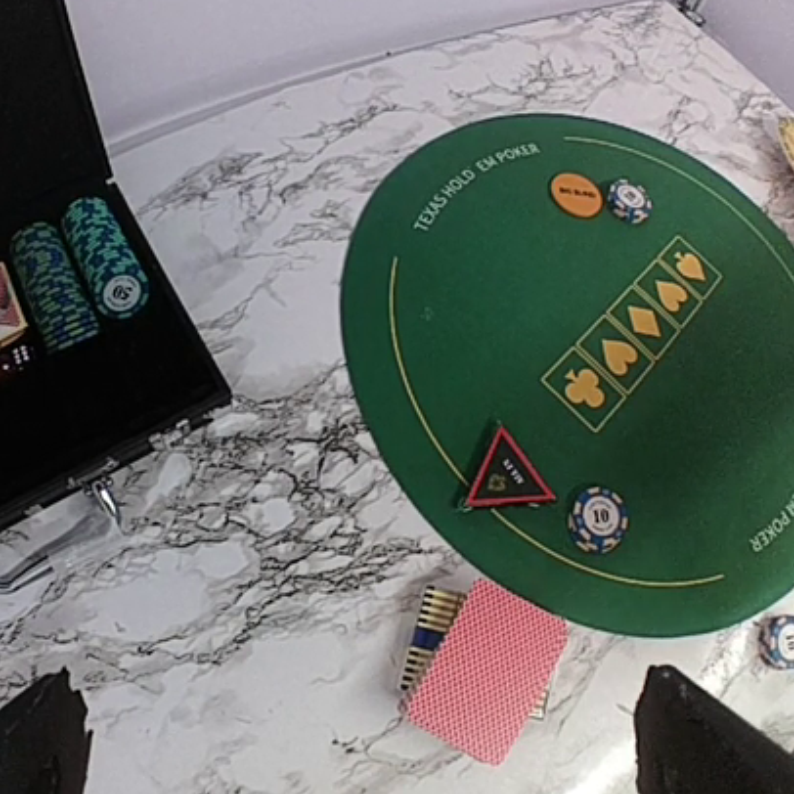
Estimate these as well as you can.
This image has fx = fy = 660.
tool tip to the triangle marker at (507,480) along axis (inches): 11
required lateral move for the triangle marker at (507,480): right
